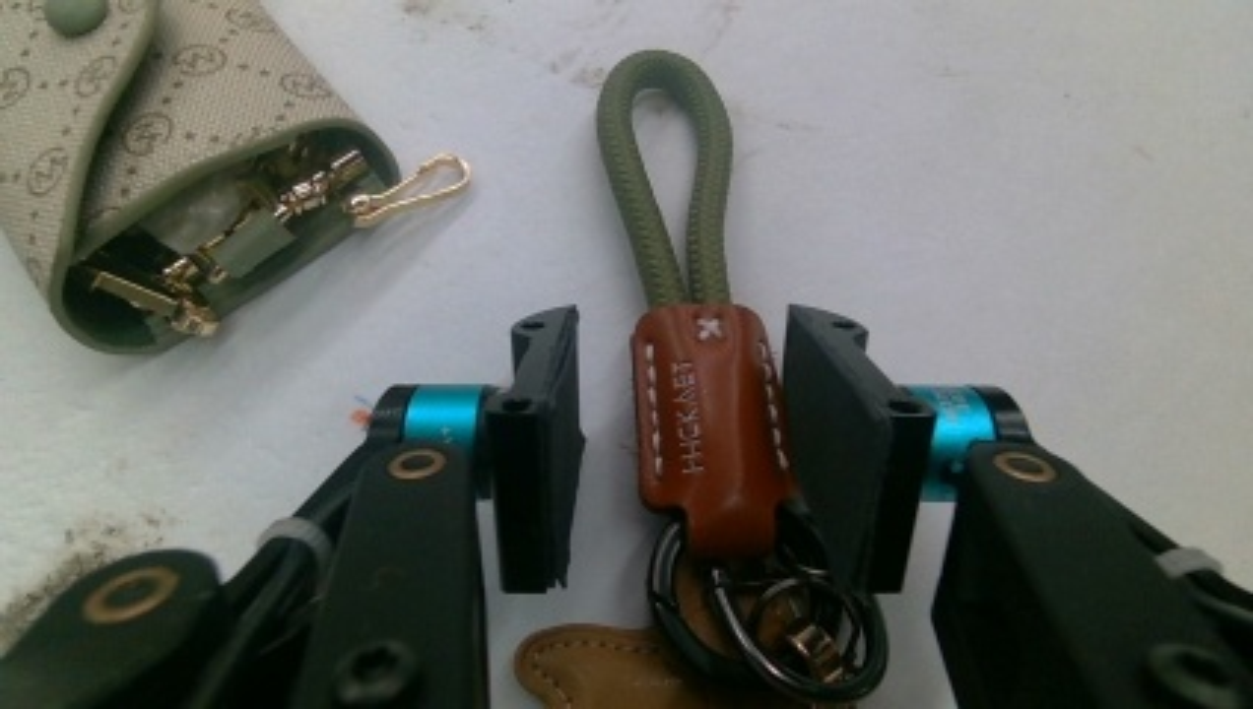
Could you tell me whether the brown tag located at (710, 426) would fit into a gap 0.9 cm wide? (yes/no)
No.
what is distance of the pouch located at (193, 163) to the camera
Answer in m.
Around 0.104 m.
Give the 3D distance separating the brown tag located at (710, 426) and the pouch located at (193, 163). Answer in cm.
I get 9.3 cm.
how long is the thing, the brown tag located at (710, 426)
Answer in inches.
Around 1.5 in long.
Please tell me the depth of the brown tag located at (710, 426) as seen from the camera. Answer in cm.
It's about 9.5 cm away.
